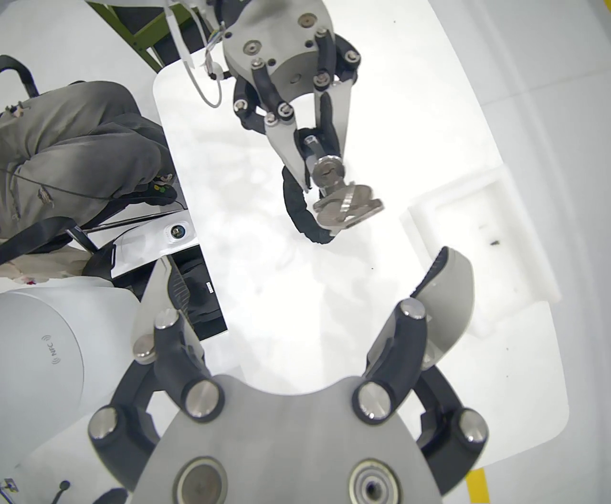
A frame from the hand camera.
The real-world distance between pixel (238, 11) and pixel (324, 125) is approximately 10.6 cm.
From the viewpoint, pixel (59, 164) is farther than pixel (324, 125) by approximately 39.7 cm.
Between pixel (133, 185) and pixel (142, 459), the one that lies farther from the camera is pixel (133, 185).
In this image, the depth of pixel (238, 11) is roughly 14.9 cm.
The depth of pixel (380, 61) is 41.8 cm.
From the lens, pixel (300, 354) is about 44.3 cm away.
